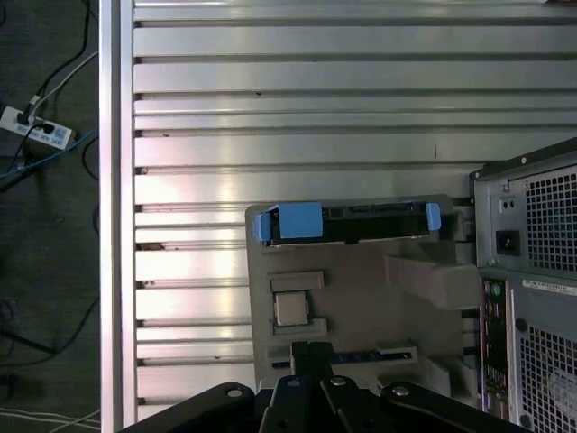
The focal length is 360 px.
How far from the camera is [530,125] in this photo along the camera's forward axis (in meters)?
0.392

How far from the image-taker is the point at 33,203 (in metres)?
1.192

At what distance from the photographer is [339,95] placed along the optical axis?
387 millimetres

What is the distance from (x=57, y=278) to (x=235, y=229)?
1.092m

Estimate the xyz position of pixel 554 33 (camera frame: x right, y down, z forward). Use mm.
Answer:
(300, -209, 396)

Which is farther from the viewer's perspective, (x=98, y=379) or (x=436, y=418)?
(x=98, y=379)

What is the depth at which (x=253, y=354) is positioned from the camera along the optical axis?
37.2 centimetres

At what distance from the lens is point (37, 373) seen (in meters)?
1.170

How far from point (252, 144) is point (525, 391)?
34.3 cm

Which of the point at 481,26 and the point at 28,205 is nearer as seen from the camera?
the point at 481,26

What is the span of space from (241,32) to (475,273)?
0.333m

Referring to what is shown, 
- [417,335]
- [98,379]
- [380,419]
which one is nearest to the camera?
[380,419]

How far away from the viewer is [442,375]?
339 mm

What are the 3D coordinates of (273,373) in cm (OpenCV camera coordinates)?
(-1.3, 15.3, 35.9)

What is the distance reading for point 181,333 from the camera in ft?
1.221

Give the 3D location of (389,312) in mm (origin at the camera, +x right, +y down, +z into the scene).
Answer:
(106, 95, 370)

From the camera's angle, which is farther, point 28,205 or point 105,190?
point 28,205

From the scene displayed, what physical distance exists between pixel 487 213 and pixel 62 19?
4.887ft

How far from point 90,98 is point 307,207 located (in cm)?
128.2

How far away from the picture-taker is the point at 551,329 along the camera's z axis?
0.271 meters

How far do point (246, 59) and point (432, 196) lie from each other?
24.8 centimetres

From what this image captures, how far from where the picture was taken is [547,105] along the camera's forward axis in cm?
39.3

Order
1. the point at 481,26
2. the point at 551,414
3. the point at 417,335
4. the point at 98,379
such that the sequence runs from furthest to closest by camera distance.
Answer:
the point at 98,379 → the point at 481,26 → the point at 417,335 → the point at 551,414
